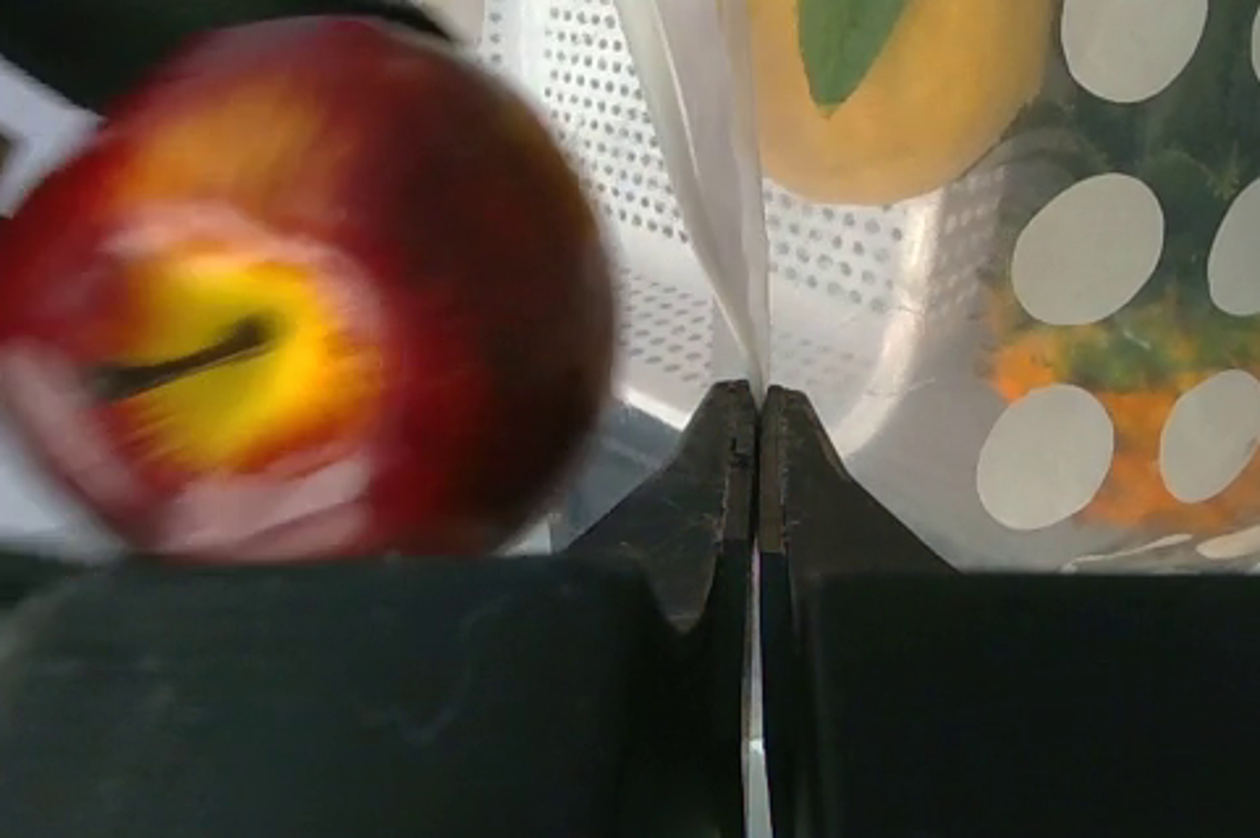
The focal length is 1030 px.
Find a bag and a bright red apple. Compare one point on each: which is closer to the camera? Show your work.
Bag: pixel (1111, 74), depth ~ 19.6 cm
Bright red apple: pixel (297, 320), depth ~ 10.5 cm
Compare the depths: 10.5 < 19.6
Closer to the camera: bright red apple
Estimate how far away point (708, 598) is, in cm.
7.2
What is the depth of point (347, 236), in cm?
10.6
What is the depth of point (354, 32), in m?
0.119
